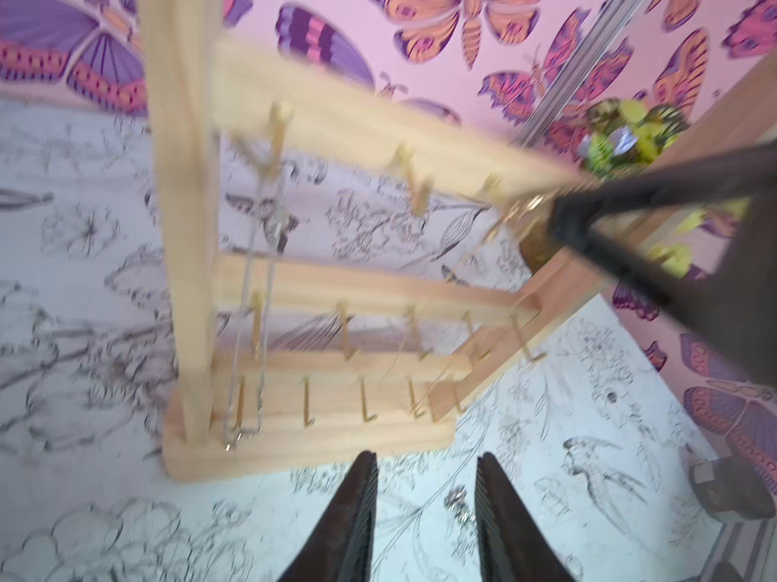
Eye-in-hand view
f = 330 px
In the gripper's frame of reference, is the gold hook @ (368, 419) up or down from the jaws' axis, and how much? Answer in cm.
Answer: Down by 14.5 centimeters
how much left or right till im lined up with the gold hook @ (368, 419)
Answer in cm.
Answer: Left by 5.4 centimeters
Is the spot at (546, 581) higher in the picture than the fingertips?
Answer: No
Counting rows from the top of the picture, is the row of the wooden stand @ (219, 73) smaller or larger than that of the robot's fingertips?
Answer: Smaller
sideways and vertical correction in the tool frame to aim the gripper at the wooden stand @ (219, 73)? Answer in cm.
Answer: Left by 6.1 centimeters / up by 9.7 centimeters
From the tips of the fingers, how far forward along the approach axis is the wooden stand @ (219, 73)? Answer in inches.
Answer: 1.9 inches
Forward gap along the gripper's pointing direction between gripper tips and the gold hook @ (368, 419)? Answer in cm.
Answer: 14.9 centimeters
